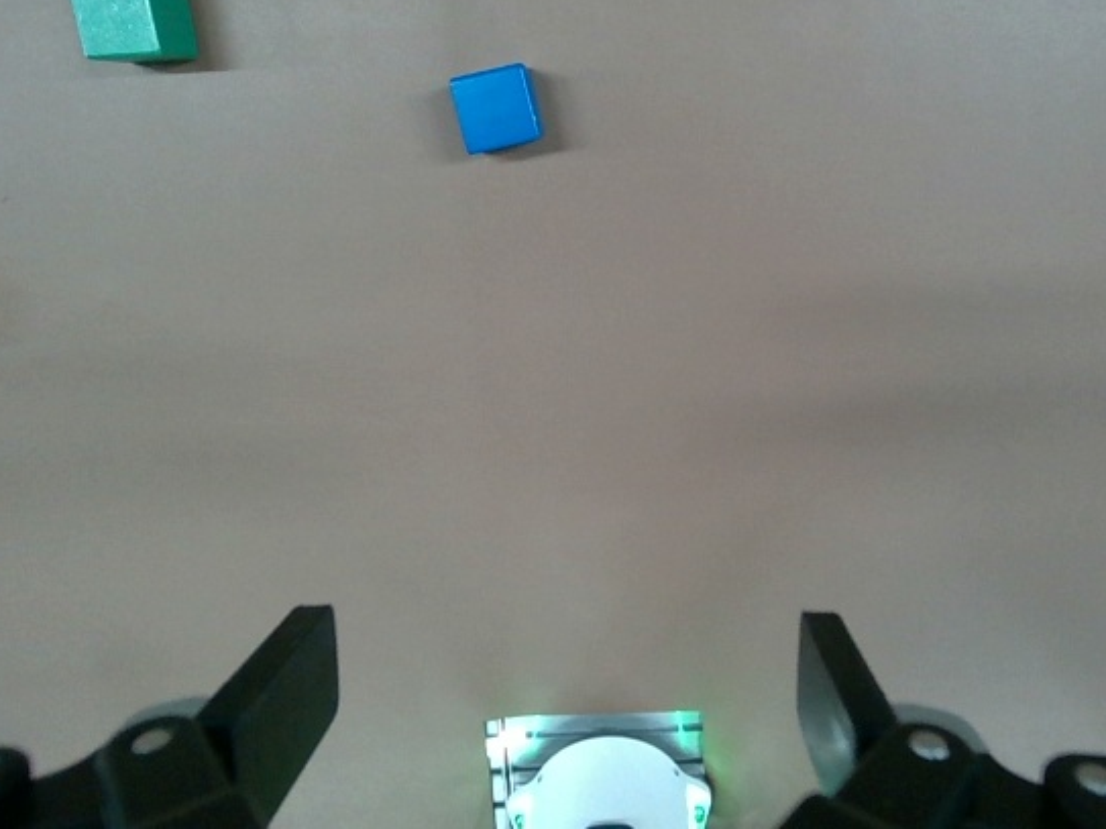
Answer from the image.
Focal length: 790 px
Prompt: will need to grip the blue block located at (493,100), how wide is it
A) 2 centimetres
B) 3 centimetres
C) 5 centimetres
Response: C)

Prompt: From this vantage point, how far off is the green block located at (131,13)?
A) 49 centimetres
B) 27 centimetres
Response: A)

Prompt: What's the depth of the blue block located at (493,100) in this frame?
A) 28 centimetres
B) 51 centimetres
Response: B)

